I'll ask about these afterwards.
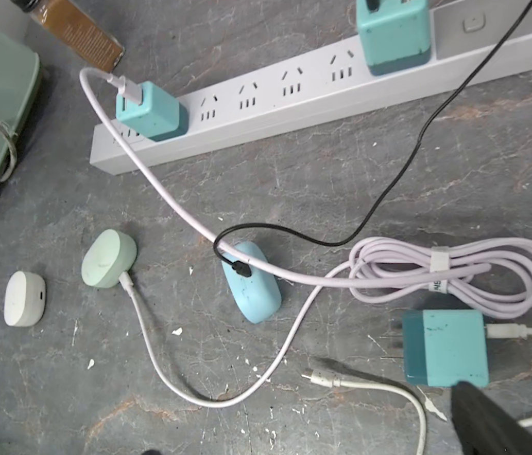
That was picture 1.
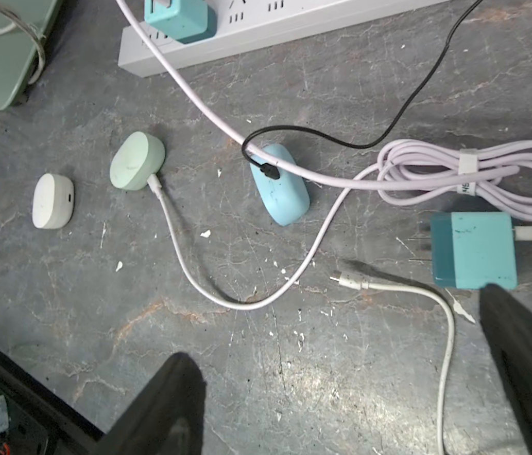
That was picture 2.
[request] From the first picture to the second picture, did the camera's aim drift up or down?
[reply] Down.
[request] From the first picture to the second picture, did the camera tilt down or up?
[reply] Down.
